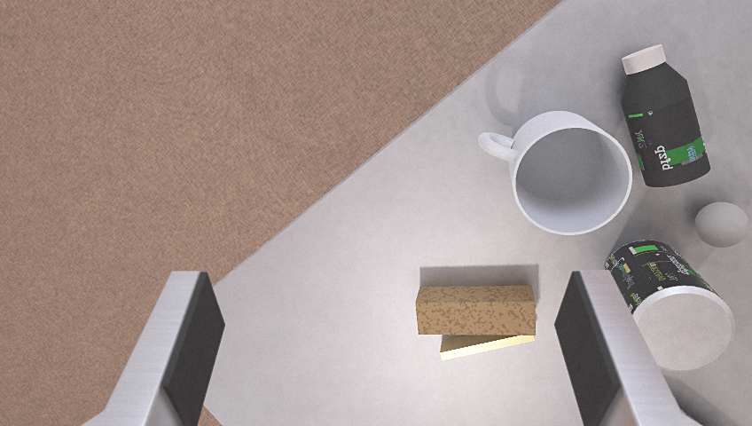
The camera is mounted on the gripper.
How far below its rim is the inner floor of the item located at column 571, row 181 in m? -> 0.092
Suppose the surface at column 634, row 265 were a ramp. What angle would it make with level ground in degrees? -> 90
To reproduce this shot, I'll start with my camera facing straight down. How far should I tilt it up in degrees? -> 21
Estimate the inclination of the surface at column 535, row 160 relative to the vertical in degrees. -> 90
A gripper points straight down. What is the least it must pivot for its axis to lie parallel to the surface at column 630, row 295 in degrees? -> 0
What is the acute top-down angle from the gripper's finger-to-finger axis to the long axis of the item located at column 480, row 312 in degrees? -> 6
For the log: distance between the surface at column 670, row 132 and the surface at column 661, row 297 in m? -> 0.131
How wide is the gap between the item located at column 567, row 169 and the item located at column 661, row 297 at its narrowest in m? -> 0.064
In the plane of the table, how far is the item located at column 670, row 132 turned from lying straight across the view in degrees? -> 67
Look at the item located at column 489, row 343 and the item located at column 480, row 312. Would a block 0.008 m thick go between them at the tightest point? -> No.
